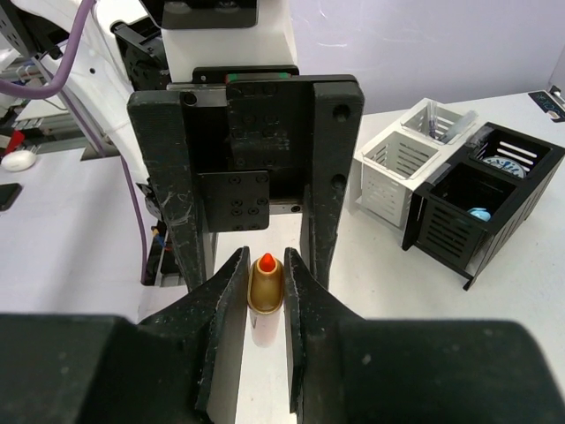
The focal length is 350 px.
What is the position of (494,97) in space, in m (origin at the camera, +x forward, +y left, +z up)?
(0.751, -0.466, 0.263)

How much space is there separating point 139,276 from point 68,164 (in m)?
0.433

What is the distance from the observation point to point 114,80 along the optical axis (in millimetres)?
437

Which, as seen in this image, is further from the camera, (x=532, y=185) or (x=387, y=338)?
(x=532, y=185)

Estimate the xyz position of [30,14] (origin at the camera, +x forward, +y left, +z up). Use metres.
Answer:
(0.362, 0.267, 0.214)

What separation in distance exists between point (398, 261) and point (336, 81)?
0.424 meters

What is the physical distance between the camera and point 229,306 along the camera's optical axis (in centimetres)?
8.5

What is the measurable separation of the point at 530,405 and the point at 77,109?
910 mm

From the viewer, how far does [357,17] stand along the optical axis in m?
0.667

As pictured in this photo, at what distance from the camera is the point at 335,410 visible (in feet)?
0.123

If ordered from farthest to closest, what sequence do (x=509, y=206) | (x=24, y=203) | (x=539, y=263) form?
(x=24, y=203)
(x=539, y=263)
(x=509, y=206)

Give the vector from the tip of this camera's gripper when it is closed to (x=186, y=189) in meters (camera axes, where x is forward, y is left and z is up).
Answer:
(0.008, 0.037, 0.029)

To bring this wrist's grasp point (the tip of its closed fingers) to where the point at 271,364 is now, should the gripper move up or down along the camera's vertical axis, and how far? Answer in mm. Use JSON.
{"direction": "down", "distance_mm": 178}

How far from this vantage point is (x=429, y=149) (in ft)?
1.623

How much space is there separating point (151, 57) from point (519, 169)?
19.39 inches

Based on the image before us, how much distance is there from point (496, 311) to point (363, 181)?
0.834ft

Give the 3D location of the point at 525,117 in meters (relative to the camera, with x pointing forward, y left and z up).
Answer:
(0.695, -0.494, 0.204)

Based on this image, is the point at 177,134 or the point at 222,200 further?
the point at 222,200

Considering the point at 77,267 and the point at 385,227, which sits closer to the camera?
the point at 385,227

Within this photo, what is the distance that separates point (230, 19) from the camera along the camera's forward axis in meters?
0.143

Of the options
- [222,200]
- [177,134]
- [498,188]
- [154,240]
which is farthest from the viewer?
[154,240]

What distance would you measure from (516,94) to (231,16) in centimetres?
88.6

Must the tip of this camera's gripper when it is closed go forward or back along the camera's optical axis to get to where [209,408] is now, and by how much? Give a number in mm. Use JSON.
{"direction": "back", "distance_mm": 82}

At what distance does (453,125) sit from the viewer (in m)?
0.507

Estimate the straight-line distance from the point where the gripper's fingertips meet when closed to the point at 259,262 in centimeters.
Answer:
2.6

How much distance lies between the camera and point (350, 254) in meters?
0.548

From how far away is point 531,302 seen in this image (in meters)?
0.457
